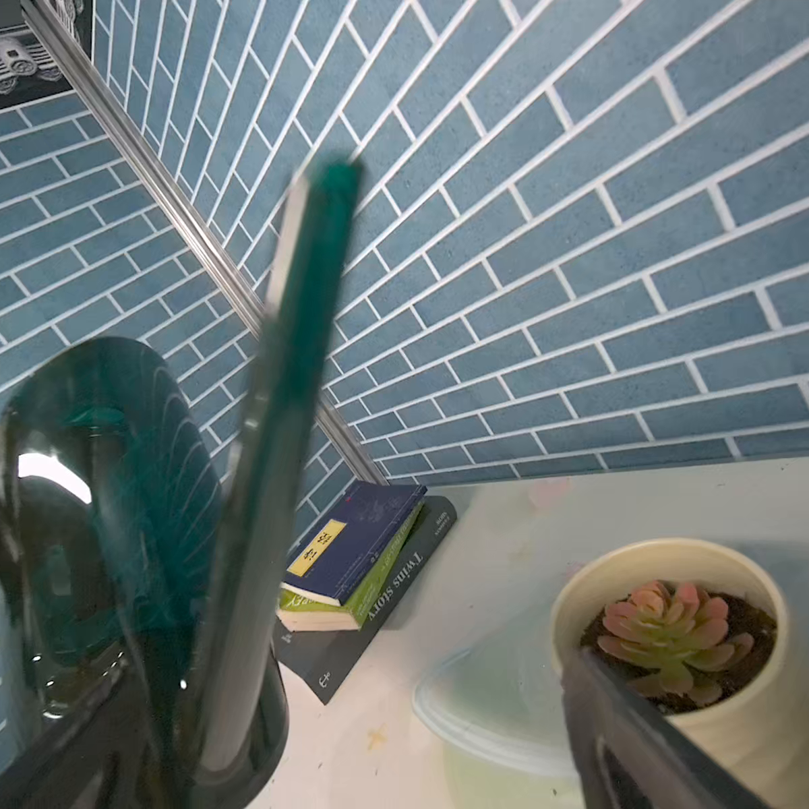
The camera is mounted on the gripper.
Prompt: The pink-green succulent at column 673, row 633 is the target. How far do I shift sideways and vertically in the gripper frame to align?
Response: right by 16.0 cm; down by 9.7 cm

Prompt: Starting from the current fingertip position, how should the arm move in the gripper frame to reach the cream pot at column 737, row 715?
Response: right by 15.0 cm; down by 8.3 cm; forward by 4.6 cm

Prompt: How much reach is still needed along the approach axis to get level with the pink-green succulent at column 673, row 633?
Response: ~9.3 cm

